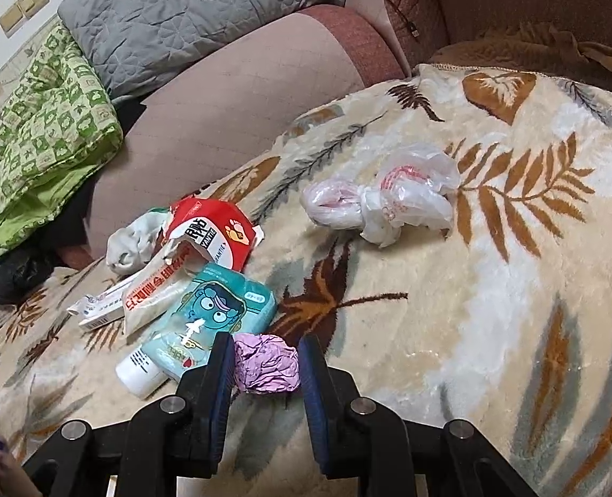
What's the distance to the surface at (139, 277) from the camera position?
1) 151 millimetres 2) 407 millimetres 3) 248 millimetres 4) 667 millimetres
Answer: 3)
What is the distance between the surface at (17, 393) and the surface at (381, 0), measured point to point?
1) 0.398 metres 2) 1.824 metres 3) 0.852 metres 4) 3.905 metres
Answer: 3)
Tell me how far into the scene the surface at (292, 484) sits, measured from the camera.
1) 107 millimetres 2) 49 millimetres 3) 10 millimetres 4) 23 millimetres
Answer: 1)
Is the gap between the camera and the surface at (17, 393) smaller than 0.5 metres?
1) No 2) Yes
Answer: 2)
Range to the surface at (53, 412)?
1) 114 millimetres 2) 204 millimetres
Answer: 2)
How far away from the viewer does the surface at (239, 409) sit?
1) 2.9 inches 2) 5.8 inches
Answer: 2)
